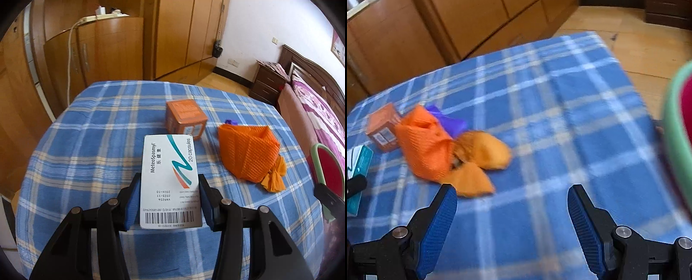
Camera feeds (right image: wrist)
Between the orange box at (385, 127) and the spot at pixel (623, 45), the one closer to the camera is the orange box at (385, 127).
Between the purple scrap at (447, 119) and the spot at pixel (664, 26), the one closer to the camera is the purple scrap at (447, 119).
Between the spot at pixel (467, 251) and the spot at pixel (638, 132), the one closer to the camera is the spot at pixel (467, 251).
